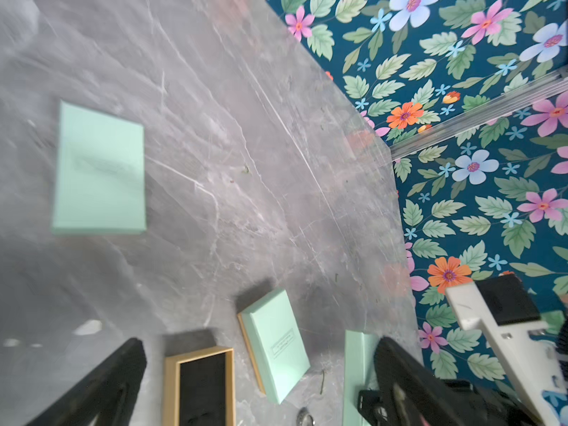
**Is the spot at <225, 396> in excess of 300 mm from the lens? Answer yes or no.**
no

**Please tell me the depth of the tray at <200, 387> as seen from the camera. Give it in millimetres. No need to be exact. Digits only.**
175

**Estimate the distance between the camera and the spot at <178, 135>. Give it in millimetres. No need to be exact. Digits only.**
232

**Range to the spot at <142, 216> in millimetres? No need to be exact. Digits only.**
164

**how far away is the spot at <90, 153> from the camera in this shot
Give it in millimetres. No need to be exact. Digits only.**
149

**Distance from the spot at <502, 299> to the tray at <200, 387> in millimetres? No need to be exact. Digits only.**
228

**For this image, determine the depth of the spot at <338, 374>. Give it in millimetres. No need to be exact. Digits only.**
321

**Check whether the distance from the camera to the spot at <502, 299> exceeds 77 mm. Answer yes or no.**
yes

